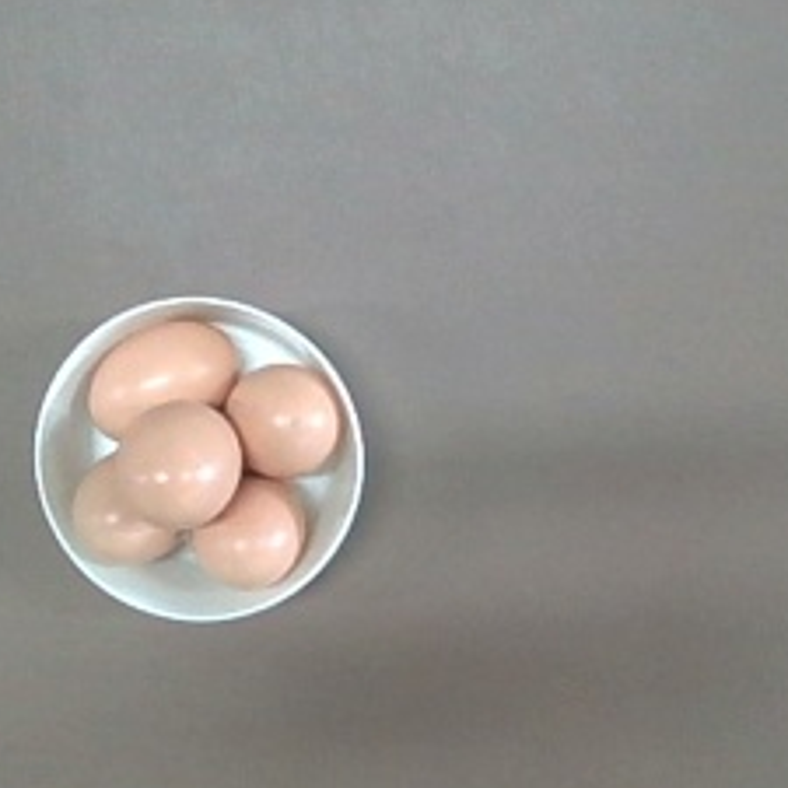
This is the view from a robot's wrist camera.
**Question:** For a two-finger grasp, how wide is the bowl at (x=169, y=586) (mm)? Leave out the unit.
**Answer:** 120

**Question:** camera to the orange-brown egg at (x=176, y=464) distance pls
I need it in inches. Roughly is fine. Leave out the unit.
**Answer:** 18

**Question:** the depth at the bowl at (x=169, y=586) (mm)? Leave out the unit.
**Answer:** 502

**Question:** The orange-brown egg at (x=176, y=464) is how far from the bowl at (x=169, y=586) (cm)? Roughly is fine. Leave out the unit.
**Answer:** 6

